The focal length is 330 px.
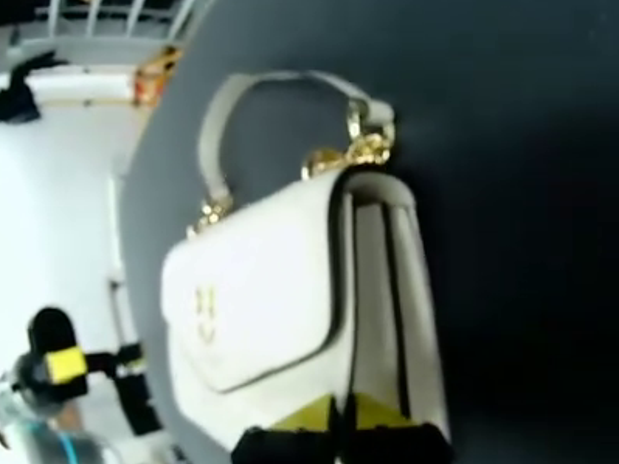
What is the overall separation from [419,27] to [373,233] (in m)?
0.09

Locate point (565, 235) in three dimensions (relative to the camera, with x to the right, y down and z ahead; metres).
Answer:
(0.077, -0.001, 0.079)

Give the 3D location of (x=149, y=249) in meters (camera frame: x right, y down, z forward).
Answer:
(-0.275, 0.023, 0.522)

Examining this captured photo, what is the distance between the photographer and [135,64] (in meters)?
2.74

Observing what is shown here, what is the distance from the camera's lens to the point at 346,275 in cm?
9.7

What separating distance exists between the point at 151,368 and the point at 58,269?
2.00m

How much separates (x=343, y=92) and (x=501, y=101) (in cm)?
7.7

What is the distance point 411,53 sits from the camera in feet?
0.39

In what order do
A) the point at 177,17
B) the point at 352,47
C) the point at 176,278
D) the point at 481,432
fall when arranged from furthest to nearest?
1. the point at 177,17
2. the point at 176,278
3. the point at 352,47
4. the point at 481,432

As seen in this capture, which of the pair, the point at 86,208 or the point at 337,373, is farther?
the point at 86,208

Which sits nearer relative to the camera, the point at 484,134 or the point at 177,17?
the point at 484,134

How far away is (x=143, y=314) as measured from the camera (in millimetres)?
656

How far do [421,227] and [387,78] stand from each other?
6.7 cm

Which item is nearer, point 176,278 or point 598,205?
point 598,205

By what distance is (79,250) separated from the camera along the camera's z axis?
84.04 inches

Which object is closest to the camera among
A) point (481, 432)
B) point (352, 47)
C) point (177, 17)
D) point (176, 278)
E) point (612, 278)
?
point (612, 278)

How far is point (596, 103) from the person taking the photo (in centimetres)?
6.7

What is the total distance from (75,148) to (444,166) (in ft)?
10.03

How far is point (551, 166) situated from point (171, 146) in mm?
405

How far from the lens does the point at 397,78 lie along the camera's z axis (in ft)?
0.41

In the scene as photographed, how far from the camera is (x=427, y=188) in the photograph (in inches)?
4.69

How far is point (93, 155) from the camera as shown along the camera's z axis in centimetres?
236.1

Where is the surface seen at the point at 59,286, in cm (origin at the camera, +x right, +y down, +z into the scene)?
(-191.5, 33.7, 196.4)
